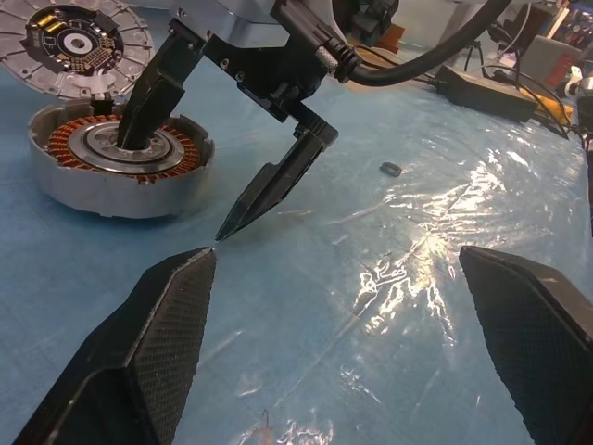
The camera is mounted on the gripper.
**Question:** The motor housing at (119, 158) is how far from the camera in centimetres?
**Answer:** I'd say 19.2 centimetres.

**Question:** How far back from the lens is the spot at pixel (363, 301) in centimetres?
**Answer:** 21.6 centimetres, roughly.

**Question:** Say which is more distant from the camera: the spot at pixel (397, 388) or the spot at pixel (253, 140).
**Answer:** The spot at pixel (253, 140) is further.

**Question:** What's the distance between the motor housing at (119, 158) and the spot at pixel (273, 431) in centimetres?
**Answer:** Just about 15.5 centimetres.

